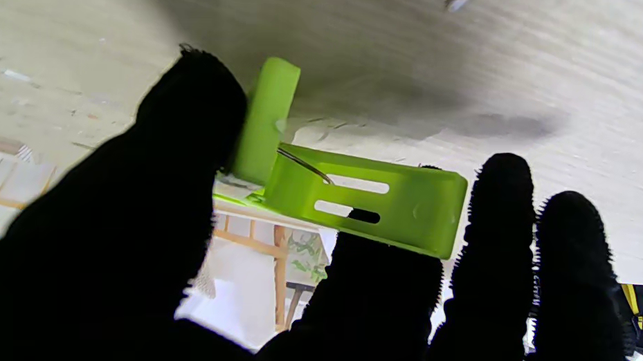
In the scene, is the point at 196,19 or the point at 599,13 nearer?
the point at 599,13

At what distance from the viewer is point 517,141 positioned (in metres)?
0.132

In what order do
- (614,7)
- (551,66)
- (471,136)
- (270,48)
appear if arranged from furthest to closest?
1. (471,136)
2. (270,48)
3. (551,66)
4. (614,7)

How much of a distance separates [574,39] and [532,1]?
1.6cm

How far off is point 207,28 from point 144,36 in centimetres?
2.7

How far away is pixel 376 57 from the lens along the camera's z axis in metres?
0.101

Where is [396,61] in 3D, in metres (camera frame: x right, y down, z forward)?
(0.021, -0.032, 0.101)

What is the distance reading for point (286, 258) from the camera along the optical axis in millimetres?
650

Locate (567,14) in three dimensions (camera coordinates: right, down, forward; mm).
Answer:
(50, -33, 73)

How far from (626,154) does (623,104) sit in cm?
3.6

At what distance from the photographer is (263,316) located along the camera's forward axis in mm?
629

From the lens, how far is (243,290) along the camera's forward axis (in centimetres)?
63.6

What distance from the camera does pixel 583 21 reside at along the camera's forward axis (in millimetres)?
74

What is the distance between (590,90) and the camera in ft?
0.311

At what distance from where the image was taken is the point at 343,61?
10.8 centimetres

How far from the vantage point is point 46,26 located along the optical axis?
0.128 meters

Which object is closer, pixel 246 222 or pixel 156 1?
pixel 156 1

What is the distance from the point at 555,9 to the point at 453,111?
0.050m

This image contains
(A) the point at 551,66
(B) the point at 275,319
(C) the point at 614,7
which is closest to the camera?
(C) the point at 614,7

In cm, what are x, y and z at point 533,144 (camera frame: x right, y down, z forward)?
(7.5, -1.3, 13.1)

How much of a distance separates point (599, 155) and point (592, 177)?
22 millimetres

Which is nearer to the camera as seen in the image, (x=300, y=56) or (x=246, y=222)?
(x=300, y=56)
